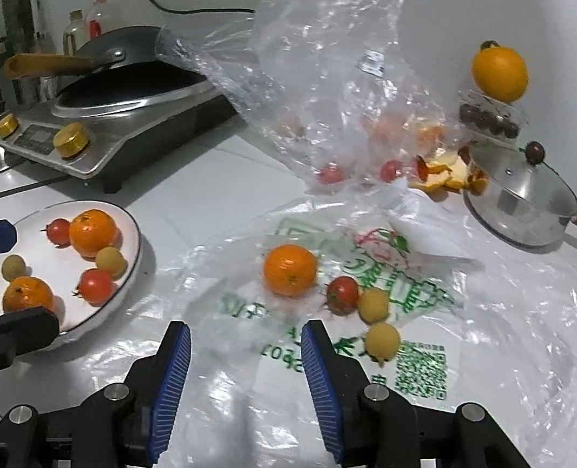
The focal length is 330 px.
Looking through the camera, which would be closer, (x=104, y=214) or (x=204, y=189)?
(x=104, y=214)

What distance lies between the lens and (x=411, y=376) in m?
0.21

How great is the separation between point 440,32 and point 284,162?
15.99 inches

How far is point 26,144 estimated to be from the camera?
340 millimetres

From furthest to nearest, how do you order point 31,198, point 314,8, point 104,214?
point 31,198 → point 314,8 → point 104,214

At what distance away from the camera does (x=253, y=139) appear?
49.8 centimetres

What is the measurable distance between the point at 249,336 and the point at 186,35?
0.45 meters

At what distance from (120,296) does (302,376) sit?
5.56 inches

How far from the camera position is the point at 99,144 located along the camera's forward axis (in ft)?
1.00

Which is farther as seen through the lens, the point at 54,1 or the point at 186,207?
the point at 54,1

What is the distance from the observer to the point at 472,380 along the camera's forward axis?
0.20 m

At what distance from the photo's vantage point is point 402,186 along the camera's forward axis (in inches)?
9.32

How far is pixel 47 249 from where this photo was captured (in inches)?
10.66

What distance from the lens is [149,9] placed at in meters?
0.62

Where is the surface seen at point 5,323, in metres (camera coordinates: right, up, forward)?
(-0.098, -0.032, 0.082)

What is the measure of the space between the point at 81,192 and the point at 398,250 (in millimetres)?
374

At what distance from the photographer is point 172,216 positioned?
0.34m

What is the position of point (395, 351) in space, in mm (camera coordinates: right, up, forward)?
(76, -80, 214)

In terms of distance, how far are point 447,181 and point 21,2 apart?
4.170ft

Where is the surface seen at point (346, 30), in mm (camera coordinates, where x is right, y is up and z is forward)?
(71, 225, 318)

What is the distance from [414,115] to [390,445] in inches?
14.93

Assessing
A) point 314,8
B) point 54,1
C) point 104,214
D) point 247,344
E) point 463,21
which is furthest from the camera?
point 54,1

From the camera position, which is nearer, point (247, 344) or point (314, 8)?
point (247, 344)
